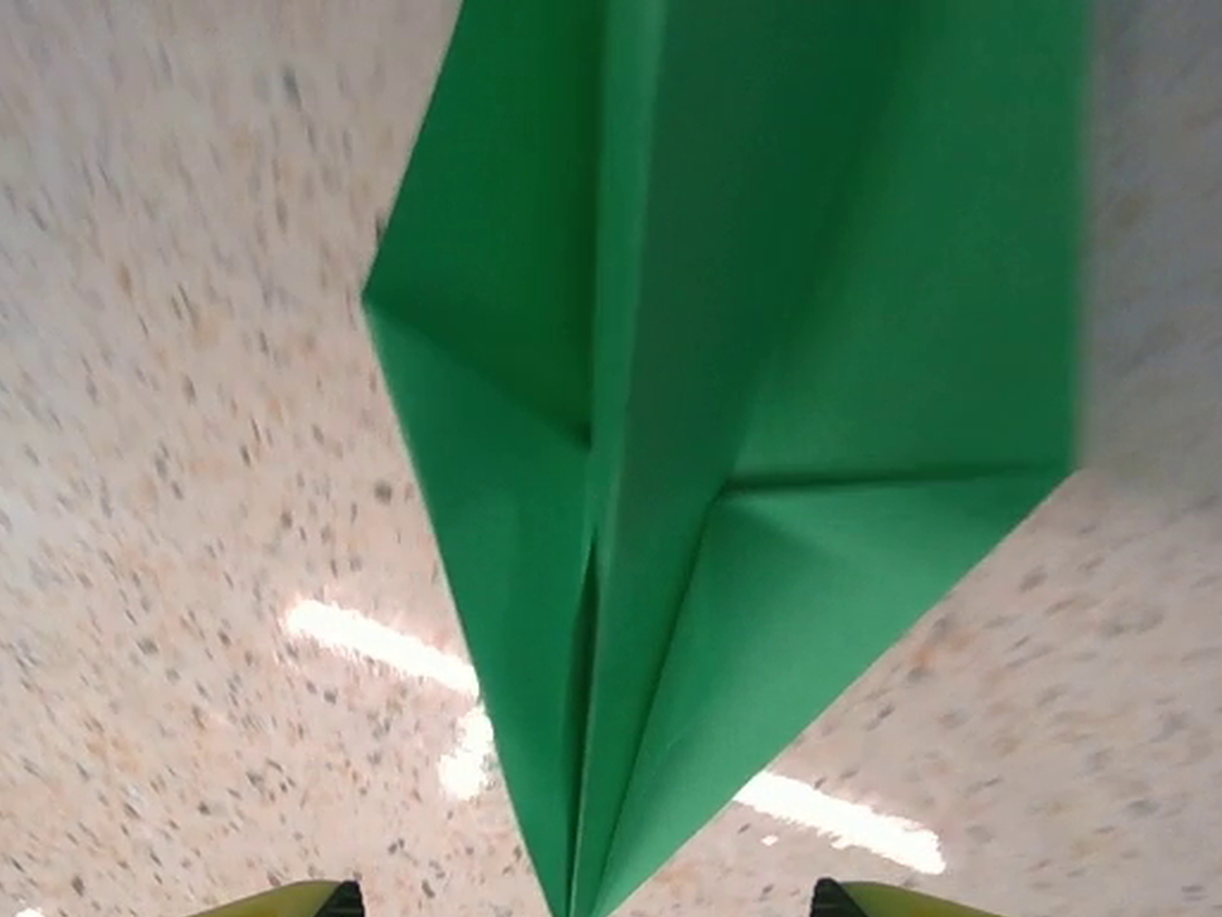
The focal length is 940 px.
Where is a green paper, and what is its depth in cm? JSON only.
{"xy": [722, 291], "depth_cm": 13.5}
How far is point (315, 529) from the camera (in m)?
0.188
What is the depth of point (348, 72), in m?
0.163
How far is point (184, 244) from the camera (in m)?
0.180
